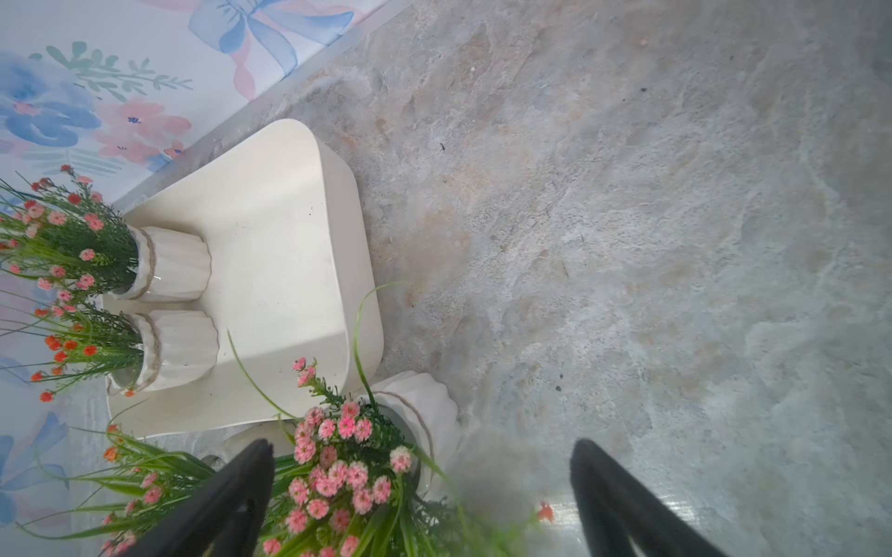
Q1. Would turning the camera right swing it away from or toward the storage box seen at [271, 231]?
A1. away from

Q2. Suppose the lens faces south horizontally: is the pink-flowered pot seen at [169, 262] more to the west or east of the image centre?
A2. east

